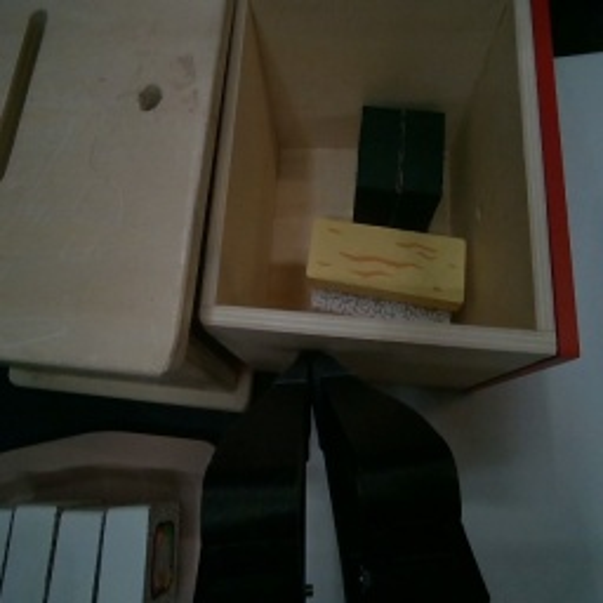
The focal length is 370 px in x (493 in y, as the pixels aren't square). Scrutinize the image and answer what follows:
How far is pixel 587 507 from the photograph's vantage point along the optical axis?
184mm

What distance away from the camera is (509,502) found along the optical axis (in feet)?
0.61

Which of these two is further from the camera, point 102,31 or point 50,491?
point 50,491

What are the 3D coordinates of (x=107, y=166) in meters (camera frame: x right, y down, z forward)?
(-0.070, -0.037, 0.131)

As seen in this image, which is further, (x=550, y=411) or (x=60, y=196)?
(x=550, y=411)

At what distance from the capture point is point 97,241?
125 millimetres

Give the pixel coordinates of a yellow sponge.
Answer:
(392, 257)

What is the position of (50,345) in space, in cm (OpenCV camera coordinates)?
(-8.2, 1.0, 11.9)

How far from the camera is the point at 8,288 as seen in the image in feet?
0.41

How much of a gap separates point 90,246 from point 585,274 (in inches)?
9.87

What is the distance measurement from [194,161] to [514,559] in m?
0.20

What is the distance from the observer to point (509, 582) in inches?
7.07

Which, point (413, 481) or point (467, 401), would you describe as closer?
point (413, 481)

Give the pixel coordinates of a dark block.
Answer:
(406, 154)

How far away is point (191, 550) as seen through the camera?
19.9cm

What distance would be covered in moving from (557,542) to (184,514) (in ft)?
0.63

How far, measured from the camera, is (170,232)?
0.405 feet

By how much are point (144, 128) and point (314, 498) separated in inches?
6.06

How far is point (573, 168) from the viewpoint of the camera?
22.6cm
